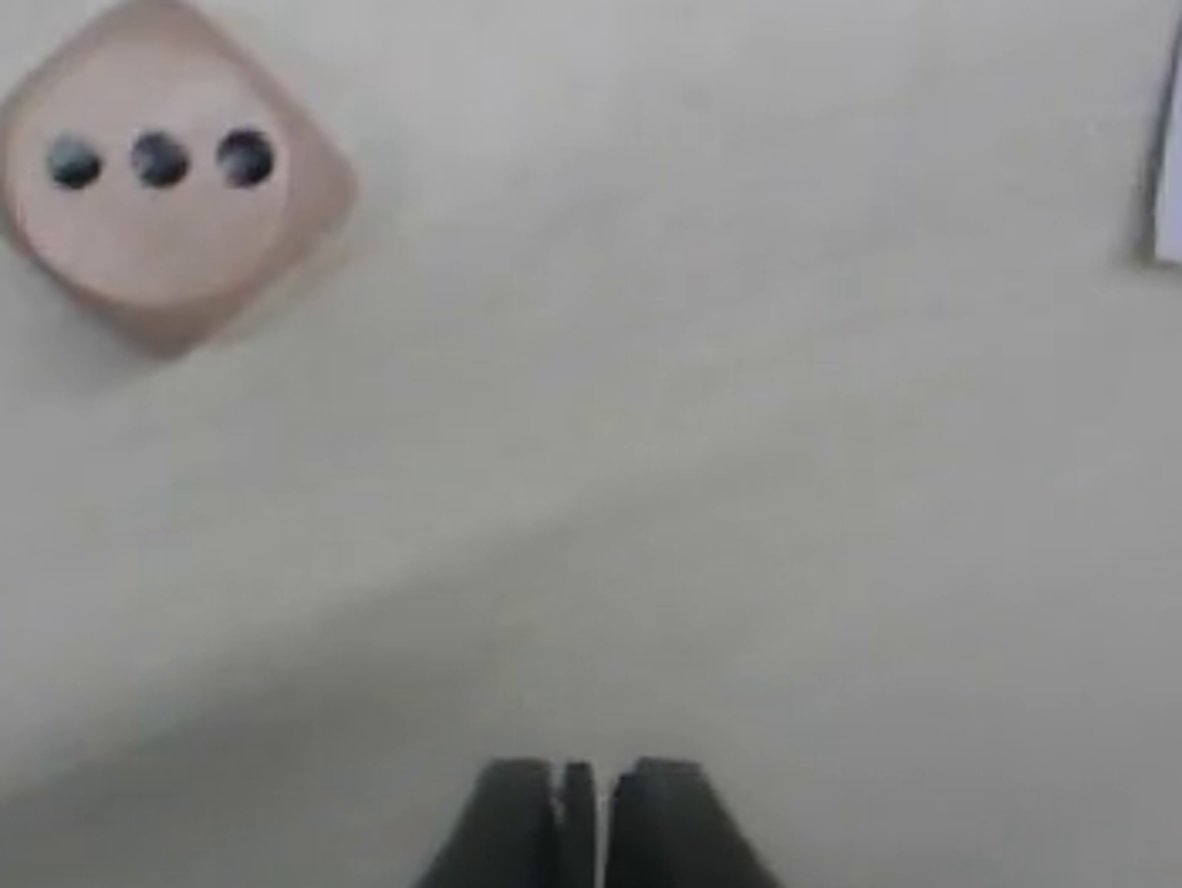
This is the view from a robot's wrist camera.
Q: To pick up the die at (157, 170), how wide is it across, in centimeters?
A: Around 3.0 centimeters.
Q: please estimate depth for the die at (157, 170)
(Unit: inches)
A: Around 6.5 inches.
